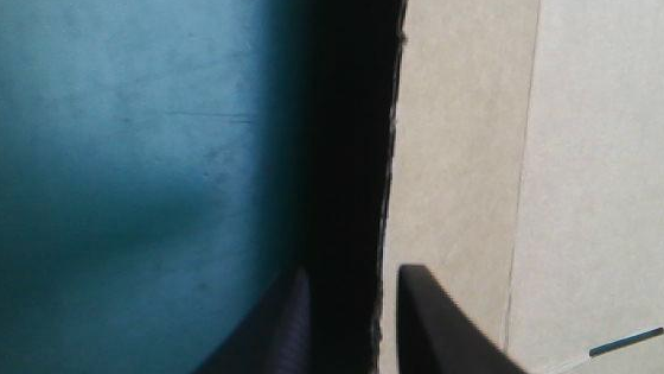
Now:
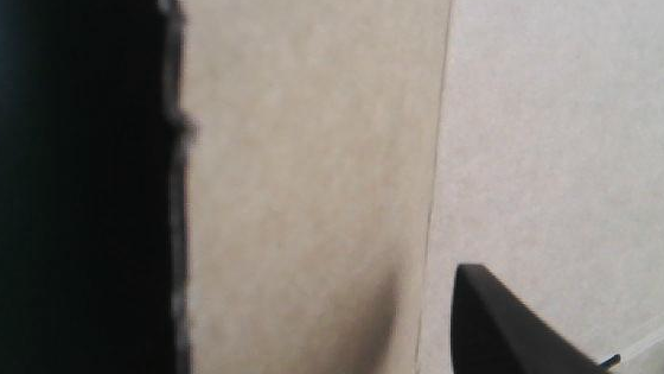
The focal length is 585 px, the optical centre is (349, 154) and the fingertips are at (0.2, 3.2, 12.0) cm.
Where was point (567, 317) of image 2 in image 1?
[619, 282]
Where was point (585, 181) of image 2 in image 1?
[629, 171]
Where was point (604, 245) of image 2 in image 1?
[646, 227]
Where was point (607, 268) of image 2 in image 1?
[650, 249]
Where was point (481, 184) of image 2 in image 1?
[556, 160]
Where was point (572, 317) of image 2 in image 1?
[623, 283]
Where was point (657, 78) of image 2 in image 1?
out of view
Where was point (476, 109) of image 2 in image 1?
[552, 105]
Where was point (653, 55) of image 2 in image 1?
out of view
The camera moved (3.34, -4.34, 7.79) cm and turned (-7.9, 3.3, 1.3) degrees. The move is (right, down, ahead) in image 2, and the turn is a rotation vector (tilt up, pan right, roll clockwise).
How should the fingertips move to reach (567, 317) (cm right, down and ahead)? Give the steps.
Match in image 1: (619, 282)
Lens distortion: small
Without the rotation = (619, 282) rotated by (7.9, -3.3, -1.3) degrees = (576, 192)
Parallax in y = 192 - 317 = -125 px
Pixels from centre = 192 - 154 = 38 px
Depth = (focal length × move down - pixels from centre × move ahead) / parallax = (585 × (-4.34) - 38 × 7.79) / (-125) = (-2538.9 - 296.02) / (-125) = -2834.92 / (-125) = 22.7 cm
Right of the camera = (x - centre x) × depth / focal length = (567 - 349) × 22.7 / 585 = 8.5 cm
Down from the camera = (y - centre y) × depth / focal length = (317 - 154) × 22.7 / 585 = 6.3 cm
Offset = (right, down, depth) - fingertips = (8.5, 6.3, 22.7) - (0.2, 3.2, 12.0) = (8.3, 3.1, 10.7) cm
If I closed now, would that point be between the fingertips? no
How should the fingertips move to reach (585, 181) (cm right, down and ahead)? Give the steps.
Match in image 1: (629, 171)
Lens distortion: small
Without the rotation = (629, 171) rotated by (7.9, -3.3, -1.3) degrees = (590, 85)
Parallax in y = 85 - 181 = -96 px
Pixels from centre = 85 - 154 = -69 px
Depth = (focal length × move down - pixels from centre × move ahead) / parallax = (585 × (-4.34) - (-69) × 7.79) / (-96) = (-2538.9 - (-537.51)) / (-96) = -2001.39 / (-96) = 20.8 cm
Right of the camera = (x - centre x) × depth / focal length = (585 - 349) × 20.8 / 585 = 8.4 cm
Down from the camera = (y - centre y) × depth / focal length = (181 - 154) × 20.8 / 585 = 1.0 cm
Offset = (right, down, depth) - fingertips = (8.4, 1.0, 20.8) - (0.2, 3.2, 12.0) = (8.2, -2.2, 8.8) cm
If I closed now, would that point be between the fingertips? no
